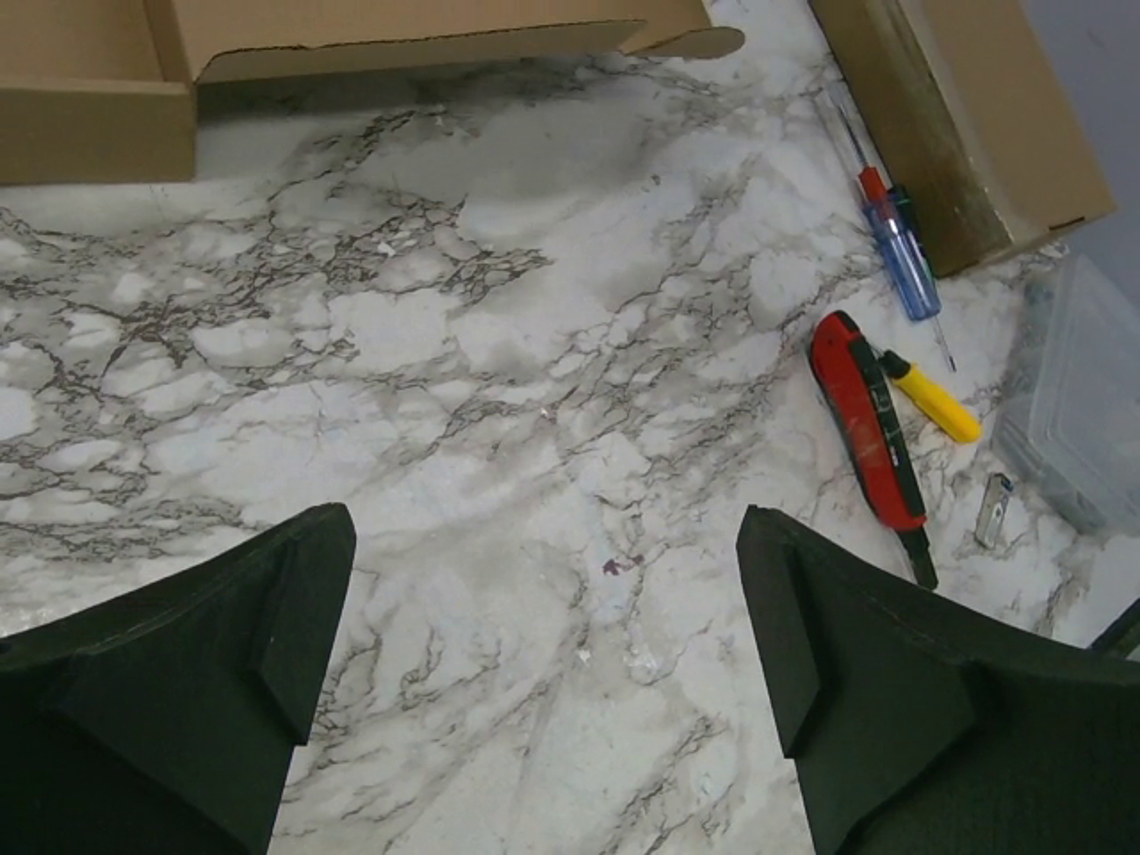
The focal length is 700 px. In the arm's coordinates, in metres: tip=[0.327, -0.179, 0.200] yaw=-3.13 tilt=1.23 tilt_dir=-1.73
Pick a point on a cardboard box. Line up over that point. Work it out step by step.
Cardboard box: pixel (100, 98)
Where the gripper would land: (377, 597)
Error right in the picture ≈ -0.127 m
Error up in the picture ≈ 0.167 m
Picture right, in the arm's axes = (cos(yaw), sin(yaw)) = (cos(-3.13), sin(-3.13)) = (-1.000, -0.012)
Picture up, in the arm's axes = (-sin(yaw), cos(yaw)) = (0.012, -1.000)
Move = error right × picture right + error up × picture up = -0.127 × (-1.000, -0.012) + 0.167 × (0.012, -1.000) = (0.129, -0.165) m
Goal = tip + move = (0.327, -0.179) + (0.129, -0.165) = (0.456, -0.344) m
Length of the move = √(0.129² + (-0.165)²) = 0.209 m
Lined up before moving (within 0.02 m)? 0.209 ≥ 0.02, so no
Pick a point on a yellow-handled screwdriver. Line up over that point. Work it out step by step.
Yellow-handled screwdriver: pixel (932, 399)
Where the gripper would land: (377, 597)
Error right in the picture ≈ 0.369 m
Error up in the picture ≈ 0.150 m
Picture right, in the arm's axes = (cos(yaw), sin(yaw)) = (cos(-3.13), sin(-3.13)) = (-1.000, -0.012)
Picture up, in the arm's axes = (-sin(yaw), cos(yaw)) = (0.012, -1.000)
Move = error right × picture right + error up × picture up = 0.369 × (-1.000, -0.012) + 0.150 × (0.012, -1.000) = (-0.367, -0.154) m
Goal = tip + move = (0.327, -0.179) + (-0.367, -0.154) = (-0.040, -0.333) m
Length of the move = √((-0.367)² + (-0.154)²) = 0.398 m
Lined up before moving (within 0.02 m)? 0.398 ≥ 0.02, so no
